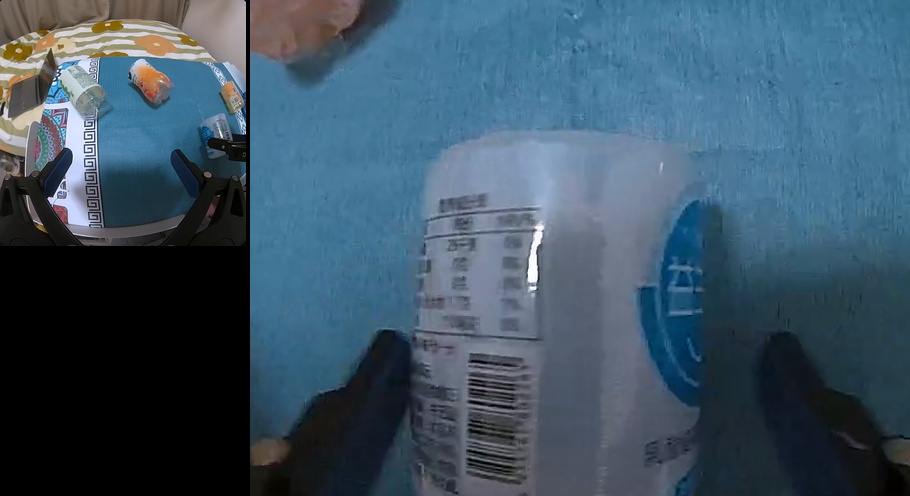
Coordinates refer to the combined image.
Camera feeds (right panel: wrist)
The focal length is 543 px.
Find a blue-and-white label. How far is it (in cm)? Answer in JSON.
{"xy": [562, 349], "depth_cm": 8.5}
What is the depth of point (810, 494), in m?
0.075
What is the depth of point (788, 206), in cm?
13.6
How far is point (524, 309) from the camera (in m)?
0.086
